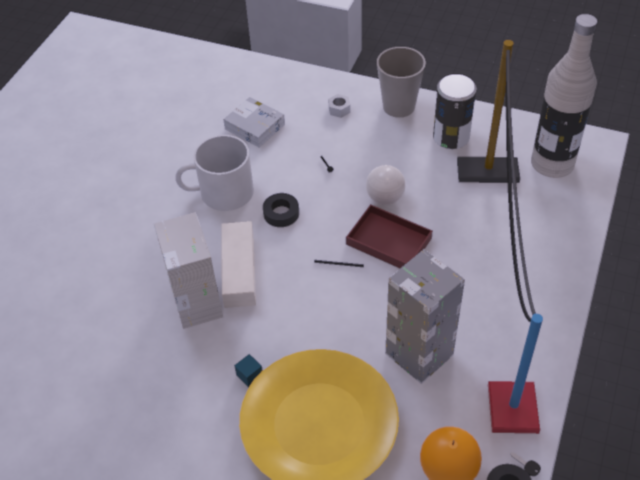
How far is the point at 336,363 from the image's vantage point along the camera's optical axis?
4.280 ft

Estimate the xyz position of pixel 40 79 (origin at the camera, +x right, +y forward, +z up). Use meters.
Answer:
(-0.548, 1.757, 0.315)

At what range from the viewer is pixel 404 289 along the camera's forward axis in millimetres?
1173

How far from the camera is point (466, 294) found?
1394 mm

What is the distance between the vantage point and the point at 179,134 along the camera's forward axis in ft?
5.397

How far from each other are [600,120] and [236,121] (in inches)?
62.72

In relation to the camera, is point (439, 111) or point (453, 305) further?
point (439, 111)

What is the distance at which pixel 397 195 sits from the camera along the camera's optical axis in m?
1.480

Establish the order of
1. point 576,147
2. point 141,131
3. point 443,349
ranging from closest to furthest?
1. point 443,349
2. point 576,147
3. point 141,131

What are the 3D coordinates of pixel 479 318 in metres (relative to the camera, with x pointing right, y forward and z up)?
(0.243, 1.365, -0.120)

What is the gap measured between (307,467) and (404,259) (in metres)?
0.388

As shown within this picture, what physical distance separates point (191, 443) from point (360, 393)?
248mm

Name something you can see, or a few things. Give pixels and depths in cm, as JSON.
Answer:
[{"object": "ball", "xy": [385, 185], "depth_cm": 146.8}, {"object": "cup", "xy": [400, 89], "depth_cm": 158.9}]

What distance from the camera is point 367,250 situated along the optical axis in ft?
4.737

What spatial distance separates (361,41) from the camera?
3.112 metres

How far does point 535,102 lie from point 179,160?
1622mm

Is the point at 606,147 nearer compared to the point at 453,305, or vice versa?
the point at 453,305

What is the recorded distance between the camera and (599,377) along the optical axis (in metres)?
2.237
